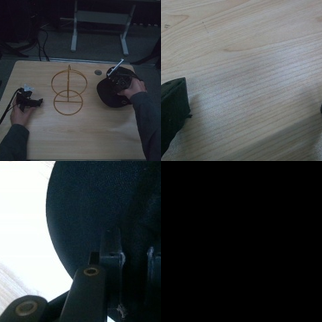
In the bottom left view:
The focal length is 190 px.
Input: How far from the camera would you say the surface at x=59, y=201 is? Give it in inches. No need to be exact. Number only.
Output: 6
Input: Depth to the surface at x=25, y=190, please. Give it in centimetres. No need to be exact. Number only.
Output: 25
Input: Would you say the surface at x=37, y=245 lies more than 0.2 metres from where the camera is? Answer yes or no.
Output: yes
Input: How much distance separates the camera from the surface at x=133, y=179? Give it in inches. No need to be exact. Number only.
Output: 5
